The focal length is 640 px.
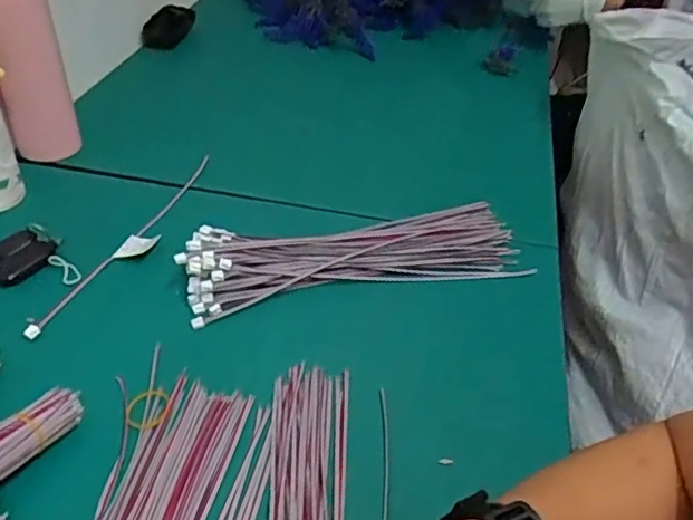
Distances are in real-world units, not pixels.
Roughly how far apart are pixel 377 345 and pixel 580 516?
257mm

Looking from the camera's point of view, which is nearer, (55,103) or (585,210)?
(55,103)

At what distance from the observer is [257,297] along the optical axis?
21.57 inches

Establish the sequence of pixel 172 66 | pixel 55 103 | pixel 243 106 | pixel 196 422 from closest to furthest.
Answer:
pixel 196 422, pixel 55 103, pixel 172 66, pixel 243 106

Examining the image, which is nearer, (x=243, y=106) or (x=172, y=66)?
(x=172, y=66)

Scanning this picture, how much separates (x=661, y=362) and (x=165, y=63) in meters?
0.808

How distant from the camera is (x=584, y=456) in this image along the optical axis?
39.5 centimetres

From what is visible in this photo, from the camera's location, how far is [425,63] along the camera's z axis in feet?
3.314

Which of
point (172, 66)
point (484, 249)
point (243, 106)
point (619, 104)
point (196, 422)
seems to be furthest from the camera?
point (243, 106)

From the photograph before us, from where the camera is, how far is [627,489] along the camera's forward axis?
1.176 feet

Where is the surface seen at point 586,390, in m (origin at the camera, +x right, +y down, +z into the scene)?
(0.280, 0.152, 0.749)

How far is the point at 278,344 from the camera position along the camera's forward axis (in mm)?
564

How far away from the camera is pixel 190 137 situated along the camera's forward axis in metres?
1.156

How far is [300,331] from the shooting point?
565 mm

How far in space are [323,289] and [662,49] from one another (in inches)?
24.16

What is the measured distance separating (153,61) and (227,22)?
0.433ft

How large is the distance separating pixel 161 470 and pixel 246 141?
0.876m

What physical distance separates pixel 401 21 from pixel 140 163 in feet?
1.757

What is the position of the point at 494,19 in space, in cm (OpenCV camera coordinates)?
(23.3, -37.7, 100.6)

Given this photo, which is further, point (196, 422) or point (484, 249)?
point (484, 249)

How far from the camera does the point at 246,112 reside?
1.135 m

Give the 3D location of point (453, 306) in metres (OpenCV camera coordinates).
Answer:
(0.099, 0.043, 0.593)

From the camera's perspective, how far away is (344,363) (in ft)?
1.906
